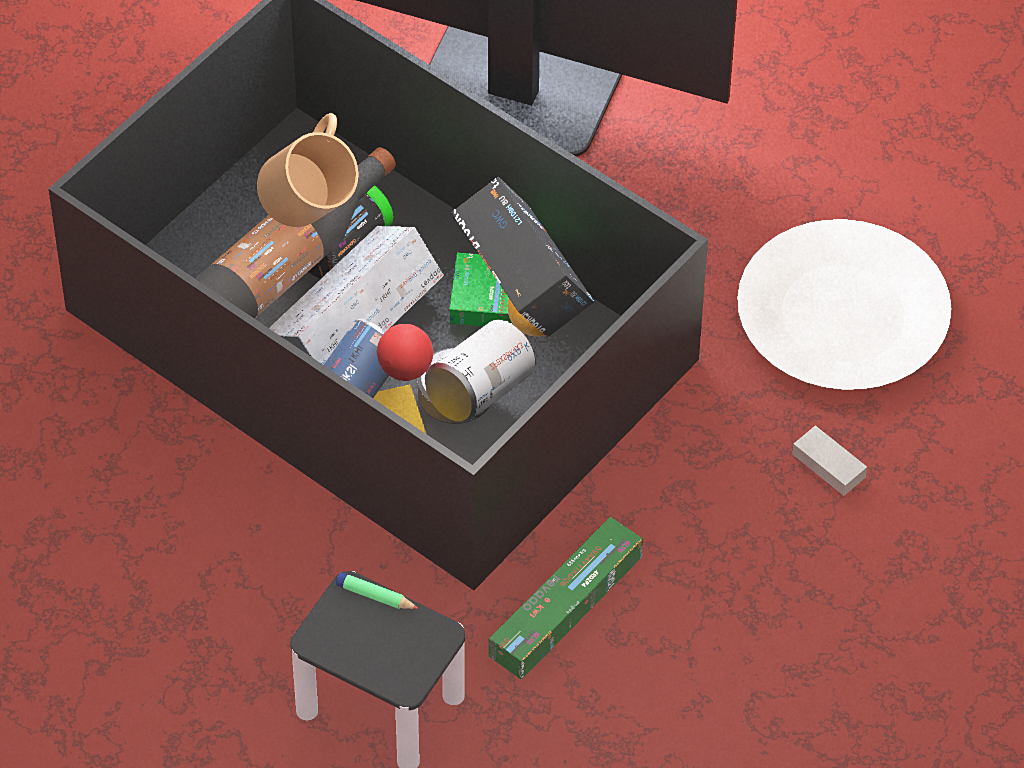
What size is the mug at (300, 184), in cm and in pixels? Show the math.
Real span ≈ 11.4 cm
Edges: (267, 211), (348, 148)
Span in the image = sqrt((348 - 267)^2 + (211 - 148)^2) = 103 px
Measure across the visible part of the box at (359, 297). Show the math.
Real span ≈ 9.5 cm
Edges: (332, 268), (388, 327)
Span in the image = sqrt((388 - 332)^2 + (327 - 268)^2) = 81 px
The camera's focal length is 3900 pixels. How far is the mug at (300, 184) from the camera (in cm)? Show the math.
Depth = focal length * real span / span in the image = 3900 * 11.4 / 103 = 431.7 cm
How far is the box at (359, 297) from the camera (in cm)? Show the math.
Depth = focal length * real span / span in the image = 3900 * 9.5 / 81 = 457.4 cm
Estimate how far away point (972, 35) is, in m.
4.686
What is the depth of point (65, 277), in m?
4.378
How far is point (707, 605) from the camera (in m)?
4.206
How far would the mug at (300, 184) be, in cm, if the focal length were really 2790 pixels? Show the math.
Depth = focal length * real span / span in the image = 2790 * 11.4 / 103 = 308.8 cm
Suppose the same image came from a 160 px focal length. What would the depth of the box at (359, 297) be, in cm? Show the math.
Depth = focal length * real span / span in the image = 160 * 9.5 / 81 = 18.8 cm
